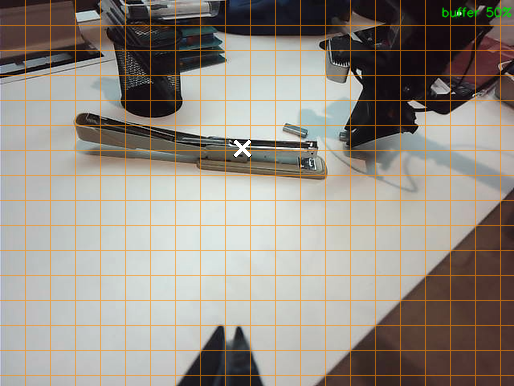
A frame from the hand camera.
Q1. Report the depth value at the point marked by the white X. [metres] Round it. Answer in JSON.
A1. {"estimate_m": 0.43}

